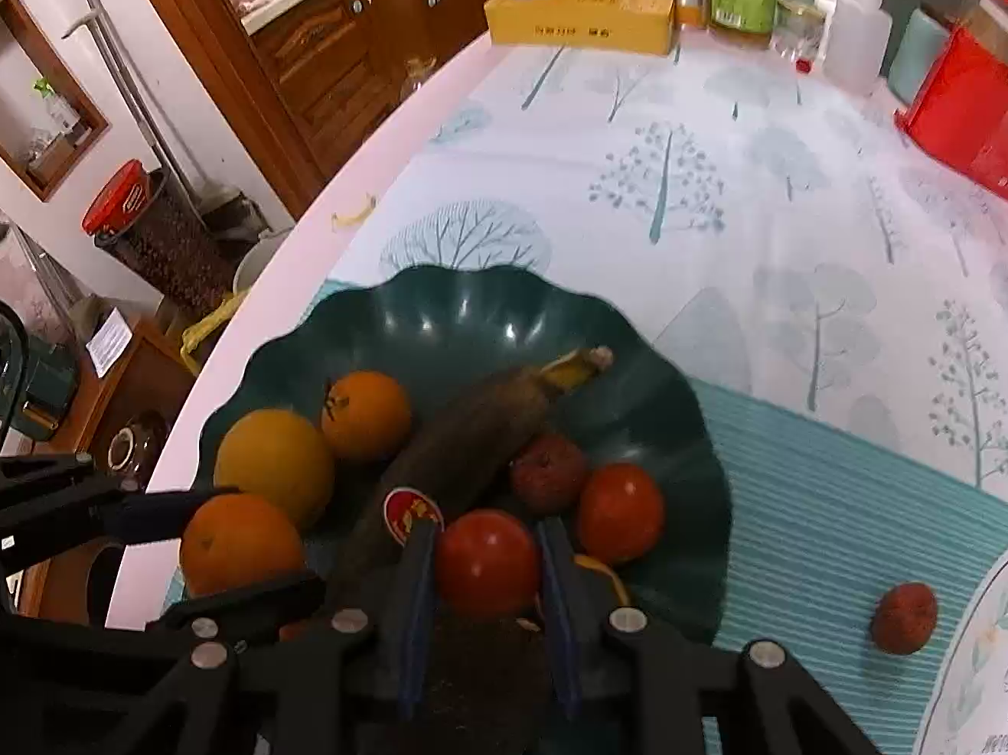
If y grows downward from the top of the photo, does the small tangerine at pixel (366, 414) have a smaller y than the red tomato at pixel (487, 564)? yes
Taking horizontal pixel position as a number rising toward the right, does the reddish lychee-like fruit at pixel (549, 472) score higher than the small tangerine at pixel (366, 414)? yes
If a person looks straight into the lens, is the reddish lychee-like fruit at pixel (549, 472) on their left side relative to the small tangerine at pixel (366, 414)? yes
Suppose someone stood far beyond both objects, looking straight back toward the camera. Which would be nearer to them, the small tangerine at pixel (366, 414) or the red tomato at pixel (487, 564)? the small tangerine
